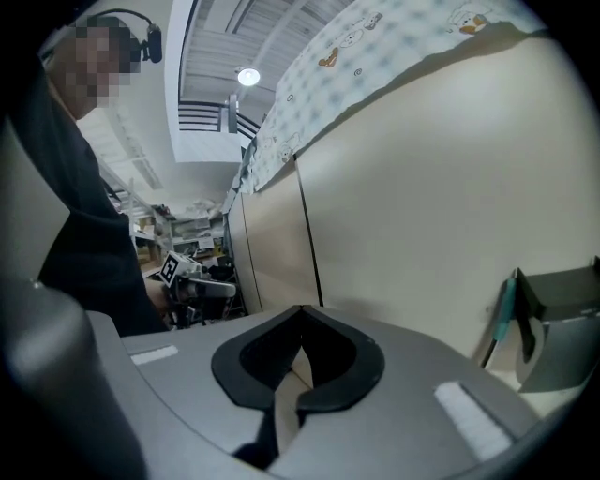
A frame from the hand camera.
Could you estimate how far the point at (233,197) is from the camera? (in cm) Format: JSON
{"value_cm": 141.0}
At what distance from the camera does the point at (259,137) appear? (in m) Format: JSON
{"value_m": 0.698}
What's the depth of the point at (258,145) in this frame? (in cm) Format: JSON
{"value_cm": 71.9}
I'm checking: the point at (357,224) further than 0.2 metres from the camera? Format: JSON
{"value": true}
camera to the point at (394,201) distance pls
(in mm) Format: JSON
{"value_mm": 237}
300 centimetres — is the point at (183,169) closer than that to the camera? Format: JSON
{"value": true}
